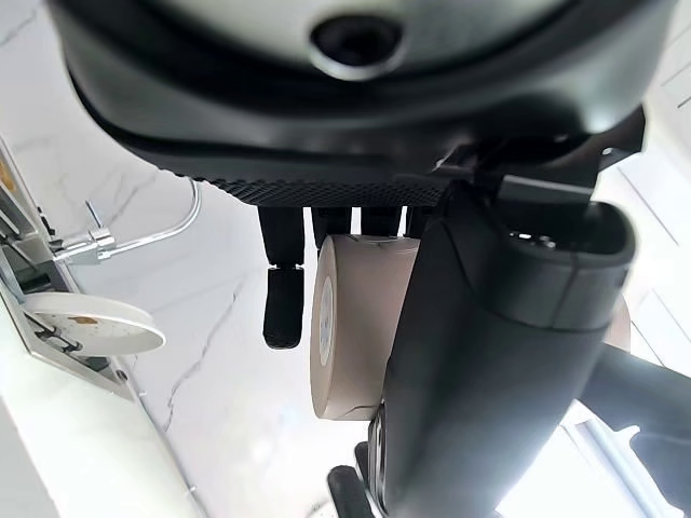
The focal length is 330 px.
Question: What's the range from the camera to the spot at pixel (394, 375)?
(1) 14.3 cm (2) 8.7 cm
Answer: 2

Question: Please tell me the depth of the spot at pixel (663, 160) as seen from the camera.
(1) 55.0 cm (2) 97.0 cm (3) 171.0 cm (4) 31.2 cm
Answer: 2

Question: Please tell me the depth of the spot at pixel (136, 32) as seen from the camera.
(1) 2.1 cm (2) 4.5 cm (3) 9.7 cm (4) 21.0 cm
Answer: 2

Question: Which is at a greater distance from the camera, the spot at pixel (468, 421) or the spot at pixel (63, 329)?
(1) the spot at pixel (468, 421) (2) the spot at pixel (63, 329)
Answer: 2

Question: How much distance separates the camera from the spot at pixel (164, 292)?
(1) 110.5 cm (2) 68.9 cm
Answer: 2

